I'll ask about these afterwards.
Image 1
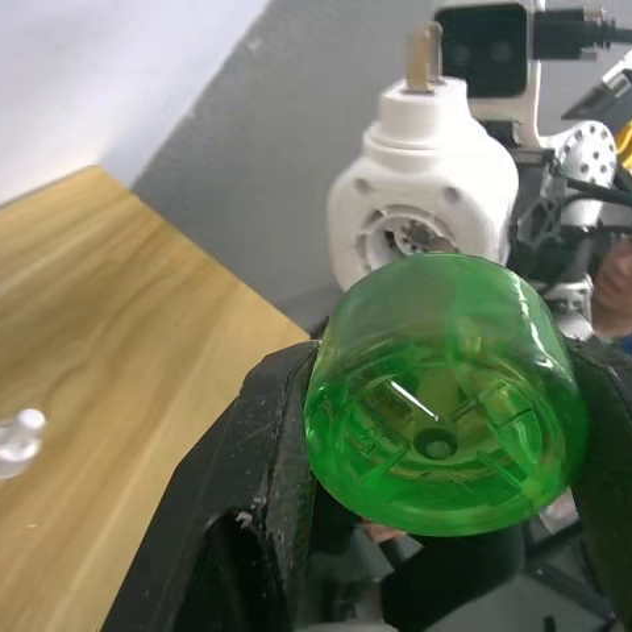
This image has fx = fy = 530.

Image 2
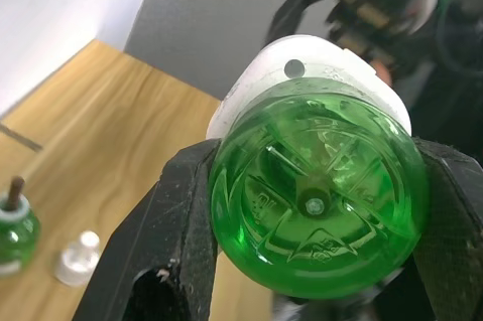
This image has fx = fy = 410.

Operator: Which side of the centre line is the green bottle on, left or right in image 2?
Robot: Right
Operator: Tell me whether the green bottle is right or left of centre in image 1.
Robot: Right
